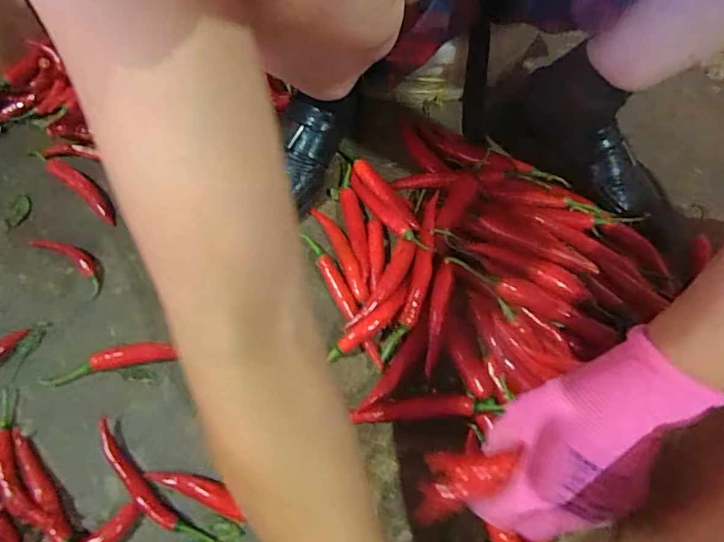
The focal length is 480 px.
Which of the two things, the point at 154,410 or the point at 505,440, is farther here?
the point at 154,410

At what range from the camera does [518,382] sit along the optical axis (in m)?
0.44

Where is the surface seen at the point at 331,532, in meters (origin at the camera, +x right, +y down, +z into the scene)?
(-0.015, 0.123, 0.226)

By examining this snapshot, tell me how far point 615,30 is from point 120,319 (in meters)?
0.56

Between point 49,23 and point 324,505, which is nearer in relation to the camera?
point 49,23

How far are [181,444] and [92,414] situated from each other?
99mm

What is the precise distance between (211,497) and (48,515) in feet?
0.45

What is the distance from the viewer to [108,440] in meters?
0.42

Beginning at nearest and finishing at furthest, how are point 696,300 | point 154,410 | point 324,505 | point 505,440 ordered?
point 324,505 → point 696,300 → point 505,440 → point 154,410

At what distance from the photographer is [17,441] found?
1.377 feet

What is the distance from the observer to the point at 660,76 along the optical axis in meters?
0.47

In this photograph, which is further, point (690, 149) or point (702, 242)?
point (690, 149)

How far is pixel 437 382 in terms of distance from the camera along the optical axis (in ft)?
1.57

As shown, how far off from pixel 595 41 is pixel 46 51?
66.5 cm

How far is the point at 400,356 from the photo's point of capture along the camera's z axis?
1.553 ft

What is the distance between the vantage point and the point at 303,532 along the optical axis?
8.82 inches

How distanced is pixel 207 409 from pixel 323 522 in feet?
0.25

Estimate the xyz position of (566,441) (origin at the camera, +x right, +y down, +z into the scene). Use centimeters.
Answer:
(12.3, 10.4, 30.7)

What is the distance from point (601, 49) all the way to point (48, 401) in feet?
2.10

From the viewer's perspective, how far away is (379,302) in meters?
0.49

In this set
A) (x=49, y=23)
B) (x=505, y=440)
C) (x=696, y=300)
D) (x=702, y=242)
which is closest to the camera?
(x=49, y=23)

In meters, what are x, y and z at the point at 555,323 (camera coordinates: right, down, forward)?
(0.171, 0.047, 0.449)

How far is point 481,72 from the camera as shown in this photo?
475mm
